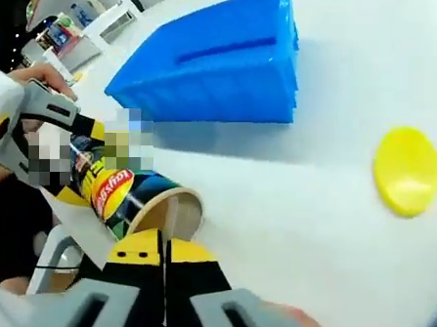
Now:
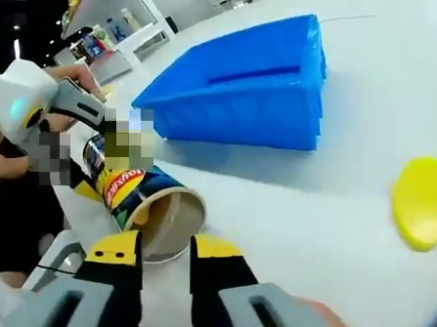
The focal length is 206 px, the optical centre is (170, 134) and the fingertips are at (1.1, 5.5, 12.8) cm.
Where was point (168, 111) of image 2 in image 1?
[141, 94]
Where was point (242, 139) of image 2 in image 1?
[218, 116]
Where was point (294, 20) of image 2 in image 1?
out of view
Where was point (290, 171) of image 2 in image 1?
[271, 144]
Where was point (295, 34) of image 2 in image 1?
[267, 7]
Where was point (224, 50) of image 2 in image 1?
[193, 27]
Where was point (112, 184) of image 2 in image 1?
[101, 192]
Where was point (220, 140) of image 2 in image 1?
[196, 118]
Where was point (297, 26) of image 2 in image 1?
out of view
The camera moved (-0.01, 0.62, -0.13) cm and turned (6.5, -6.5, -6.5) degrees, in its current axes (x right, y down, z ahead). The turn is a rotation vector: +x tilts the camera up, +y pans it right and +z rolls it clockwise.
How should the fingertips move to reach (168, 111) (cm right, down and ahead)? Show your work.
Same point in image 1: (141, 94)
Lens distortion: small
Corrected for the turn = (141, 94) rotated by (-6.5, 6.5, 6.5) degrees = (168, 116)
Parallax in y = 116 - 111 = 5 px, too small to triangulate
Estimated depth ≈ 23.4 cm
Right of the camera = (x - centre x) × depth / focal length = (168 - 170) × 23.4 / 206 = -0.2 cm
Down from the camera = (y - centre y) × depth / focal length = (111 - 134) × 23.4 / 206 = -2.6 cm
From the fingertips = (right, down, depth) - fingertips = (-0.2, -2.6, 23.4) - (1.1, 5.5, 12.8) = (-1.3, -8.1, 10.6) cm
Between the fingers? no
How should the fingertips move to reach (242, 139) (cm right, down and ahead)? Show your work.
Same point in image 1: (218, 116)
Lens distortion: small
Corrected for the turn = (218, 116) rotated by (-6.5, 6.5, 6.5) degrees = (244, 146)
Parallax in y = 146 - 139 = 7 px, too small to triangulate
Estimated depth ≈ 19.7 cm
Right of the camera ≈ 7.3 cm
Down from the camera ≈ 0.4 cm
From the fingertips = (right, down, depth) - fingertips = (7.3, 0.4, 19.7) - (1.1, 5.5, 12.8) = (6.2, -5.1, 6.9) cm
Between the fingers? no
